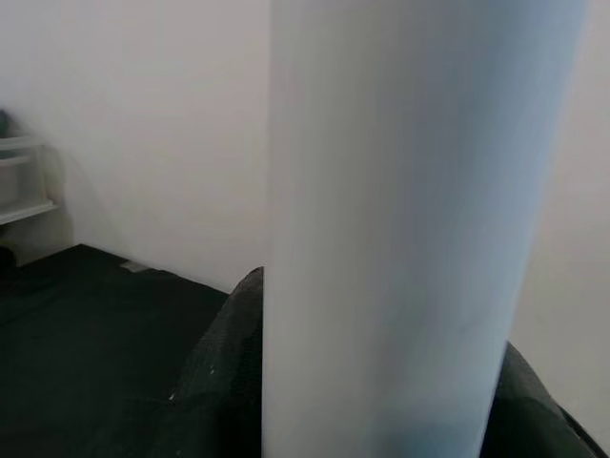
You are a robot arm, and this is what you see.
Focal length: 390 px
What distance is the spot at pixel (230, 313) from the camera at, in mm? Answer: Approx. 78 mm
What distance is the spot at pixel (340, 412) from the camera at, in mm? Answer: Approx. 63 mm
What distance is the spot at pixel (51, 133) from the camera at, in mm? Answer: Approx. 746 mm
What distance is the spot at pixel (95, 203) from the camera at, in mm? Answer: Approx. 759 mm
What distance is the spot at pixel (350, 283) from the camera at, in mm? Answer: Approx. 59 mm
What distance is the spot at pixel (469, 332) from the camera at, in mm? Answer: Approx. 62 mm
